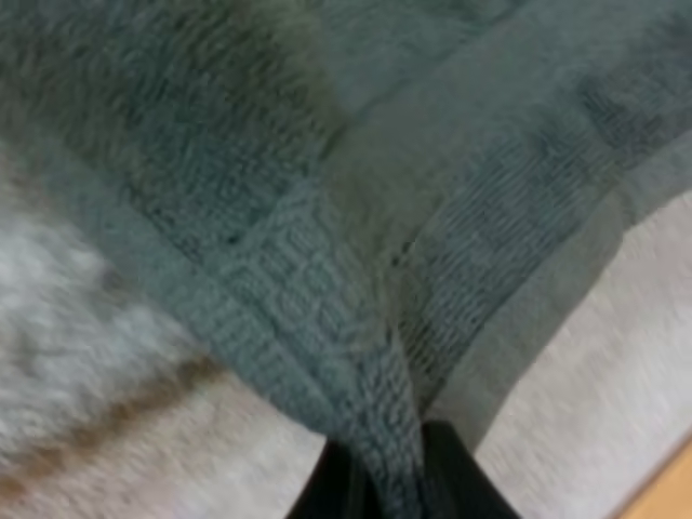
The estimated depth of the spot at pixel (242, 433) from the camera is seventeen centimetres.
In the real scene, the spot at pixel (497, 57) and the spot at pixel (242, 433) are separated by eleven centimetres, point to point.
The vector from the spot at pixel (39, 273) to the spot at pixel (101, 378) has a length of three centimetres.
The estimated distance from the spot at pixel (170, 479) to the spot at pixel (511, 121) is eleven centimetres.
